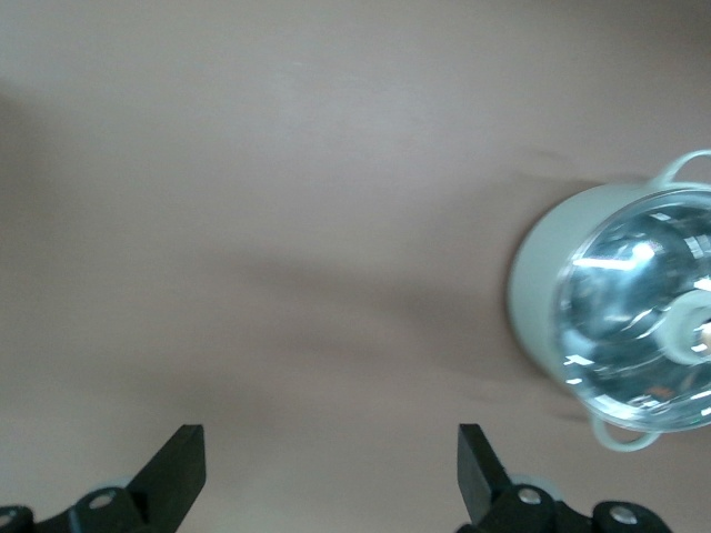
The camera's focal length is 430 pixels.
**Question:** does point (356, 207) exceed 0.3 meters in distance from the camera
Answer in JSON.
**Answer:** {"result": true}

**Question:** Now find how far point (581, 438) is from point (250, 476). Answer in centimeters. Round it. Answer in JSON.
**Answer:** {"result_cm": 46}

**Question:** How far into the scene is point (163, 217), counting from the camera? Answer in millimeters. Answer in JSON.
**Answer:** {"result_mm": 516}

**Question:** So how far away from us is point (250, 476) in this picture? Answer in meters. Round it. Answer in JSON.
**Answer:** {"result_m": 0.59}

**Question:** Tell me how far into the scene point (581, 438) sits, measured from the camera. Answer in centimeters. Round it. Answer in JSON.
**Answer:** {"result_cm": 59}

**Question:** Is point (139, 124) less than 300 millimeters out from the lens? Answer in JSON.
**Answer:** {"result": false}

